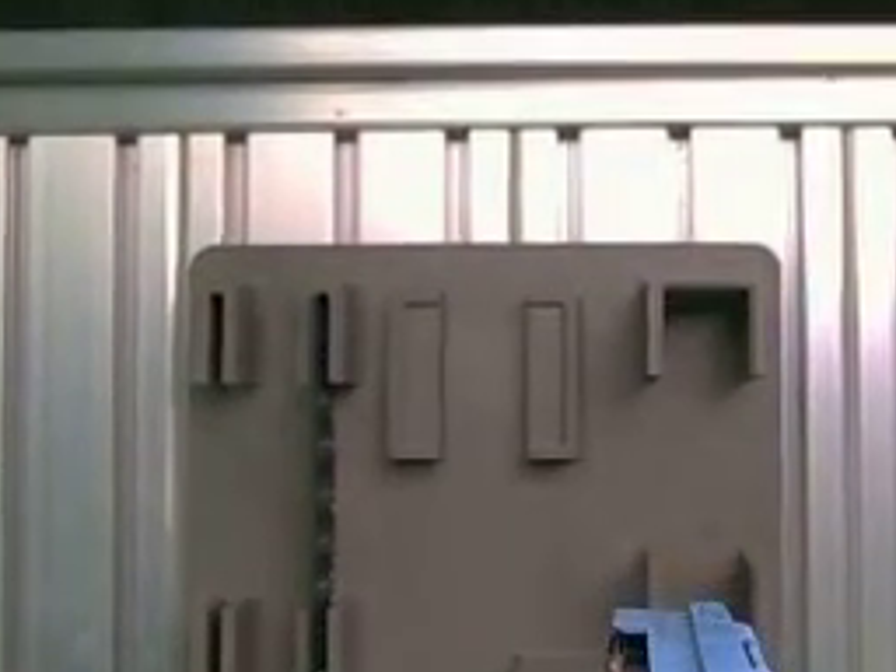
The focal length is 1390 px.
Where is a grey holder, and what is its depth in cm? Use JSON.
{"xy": [460, 453], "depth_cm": 47.9}
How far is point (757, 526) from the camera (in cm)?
48.1
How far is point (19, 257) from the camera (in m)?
0.493
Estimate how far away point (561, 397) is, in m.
0.475
